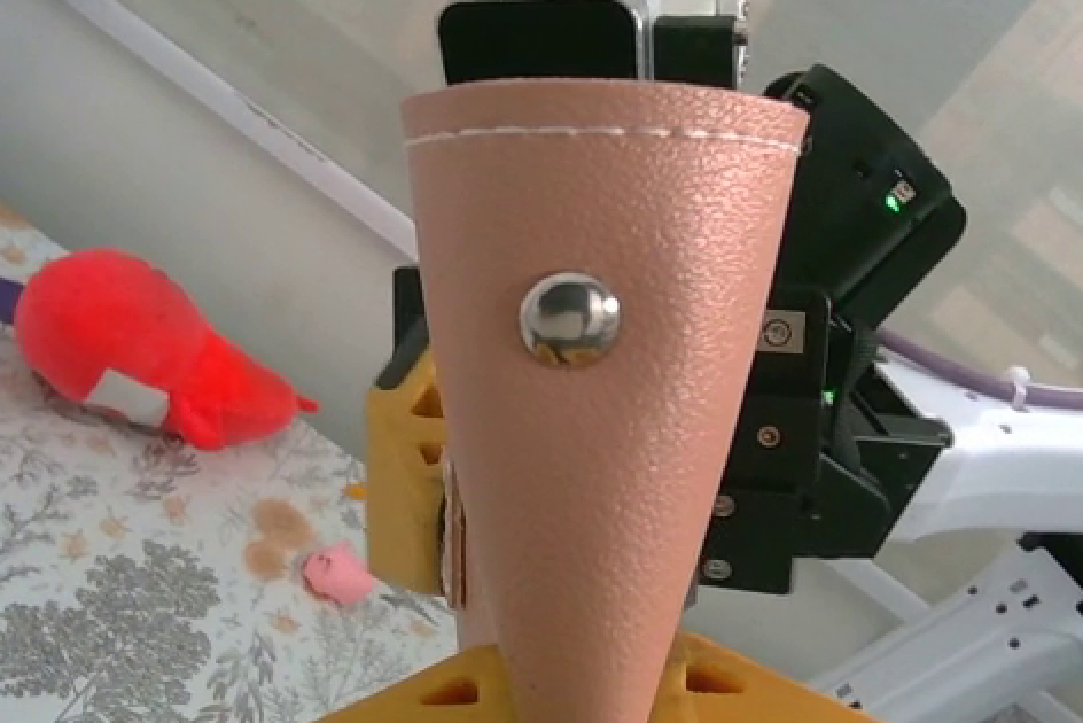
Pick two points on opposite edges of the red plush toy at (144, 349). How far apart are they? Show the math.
Real size ≈ 9.2 cm
Opposite edges: (94, 408), (189, 298)
Size in pixels = √((189 − 94)² + (408 − 298)²) = 145 px
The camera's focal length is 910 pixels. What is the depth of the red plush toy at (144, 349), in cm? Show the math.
Distance = focal length × real size / size in pixels = 910 × 9.2 / 145 = 57.7 cm
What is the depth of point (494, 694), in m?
0.079
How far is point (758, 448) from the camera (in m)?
0.200
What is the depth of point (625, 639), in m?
0.064
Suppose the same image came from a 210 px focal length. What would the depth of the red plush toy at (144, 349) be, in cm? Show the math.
Distance = focal length × real size / size in pixels = 210 × 9.2 / 145 = 13.3 cm
